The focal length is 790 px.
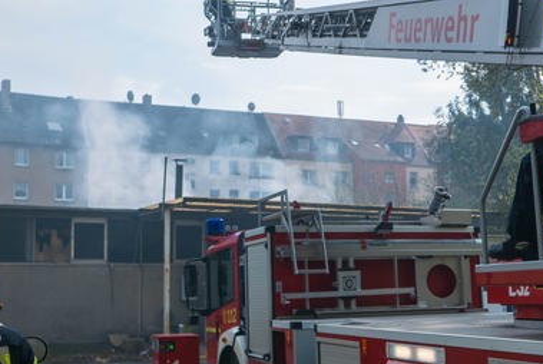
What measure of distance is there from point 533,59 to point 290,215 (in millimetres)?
2518

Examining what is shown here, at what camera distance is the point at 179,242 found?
2172 centimetres

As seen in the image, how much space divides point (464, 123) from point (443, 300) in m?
27.7

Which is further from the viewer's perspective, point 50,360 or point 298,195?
point 298,195

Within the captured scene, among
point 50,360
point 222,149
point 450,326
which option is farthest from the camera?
point 222,149

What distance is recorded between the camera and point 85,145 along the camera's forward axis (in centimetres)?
5249

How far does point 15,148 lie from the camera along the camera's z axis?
5237 cm

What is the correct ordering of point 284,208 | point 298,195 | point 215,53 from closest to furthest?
point 284,208
point 215,53
point 298,195

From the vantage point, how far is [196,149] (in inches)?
2142

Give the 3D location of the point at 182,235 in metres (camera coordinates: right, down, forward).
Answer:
(-2.46, 1.49, 21.81)

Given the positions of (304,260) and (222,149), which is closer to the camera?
(304,260)

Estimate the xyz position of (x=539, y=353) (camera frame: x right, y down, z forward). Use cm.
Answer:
(131, 84, 386)

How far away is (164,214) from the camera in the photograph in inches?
760

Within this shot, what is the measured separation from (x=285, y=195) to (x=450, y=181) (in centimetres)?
2983

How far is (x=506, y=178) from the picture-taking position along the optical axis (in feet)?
90.5

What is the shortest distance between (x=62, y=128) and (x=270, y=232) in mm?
50544

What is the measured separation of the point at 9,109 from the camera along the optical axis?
182 feet

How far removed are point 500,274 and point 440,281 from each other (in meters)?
3.77

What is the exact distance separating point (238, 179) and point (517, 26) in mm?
45692

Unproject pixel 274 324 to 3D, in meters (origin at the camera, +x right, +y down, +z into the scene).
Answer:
(0.03, 1.32, 7.30)

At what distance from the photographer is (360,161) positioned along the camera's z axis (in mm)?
54889

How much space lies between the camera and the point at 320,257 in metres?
7.55

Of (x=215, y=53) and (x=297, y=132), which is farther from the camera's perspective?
(x=297, y=132)
